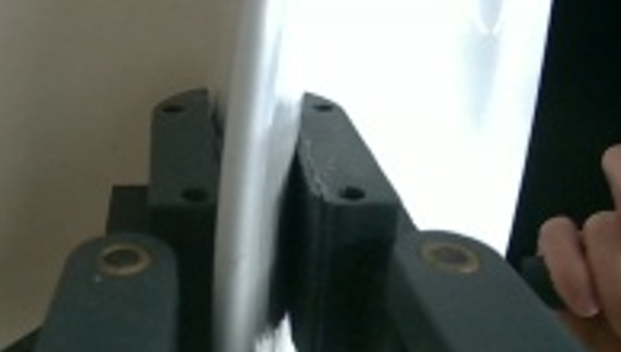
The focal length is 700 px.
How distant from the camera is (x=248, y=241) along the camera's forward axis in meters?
0.076

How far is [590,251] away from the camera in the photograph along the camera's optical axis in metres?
0.319

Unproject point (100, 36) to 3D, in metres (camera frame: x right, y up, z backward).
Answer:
(-0.042, 0.028, -0.133)

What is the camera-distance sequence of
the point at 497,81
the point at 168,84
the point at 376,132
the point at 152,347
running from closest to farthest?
the point at 152,347 < the point at 168,84 < the point at 376,132 < the point at 497,81

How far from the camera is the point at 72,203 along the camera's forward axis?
0.129 metres

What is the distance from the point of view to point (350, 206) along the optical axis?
7.5 centimetres

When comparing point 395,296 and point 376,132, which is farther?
point 376,132

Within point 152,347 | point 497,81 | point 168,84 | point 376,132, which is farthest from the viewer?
point 497,81

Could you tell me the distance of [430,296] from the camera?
0.220ft

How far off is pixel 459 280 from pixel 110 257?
0.034m

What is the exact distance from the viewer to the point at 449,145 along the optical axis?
0.740 ft

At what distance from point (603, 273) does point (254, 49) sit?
0.895ft

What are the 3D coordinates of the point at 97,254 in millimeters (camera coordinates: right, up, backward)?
(-21, -8, -68)

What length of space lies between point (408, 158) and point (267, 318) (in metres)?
0.137

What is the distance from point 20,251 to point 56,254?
0.41 inches

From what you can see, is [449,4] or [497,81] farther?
[497,81]

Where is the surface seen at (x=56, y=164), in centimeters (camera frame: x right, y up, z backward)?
(-4.7, 0.2, -12.3)

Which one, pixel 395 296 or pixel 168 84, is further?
pixel 168 84

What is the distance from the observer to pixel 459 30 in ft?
0.714

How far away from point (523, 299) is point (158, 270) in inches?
1.32

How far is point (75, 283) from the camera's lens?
0.064 meters

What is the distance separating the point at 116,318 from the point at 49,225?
0.071 meters

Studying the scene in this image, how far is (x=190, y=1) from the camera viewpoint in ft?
0.550
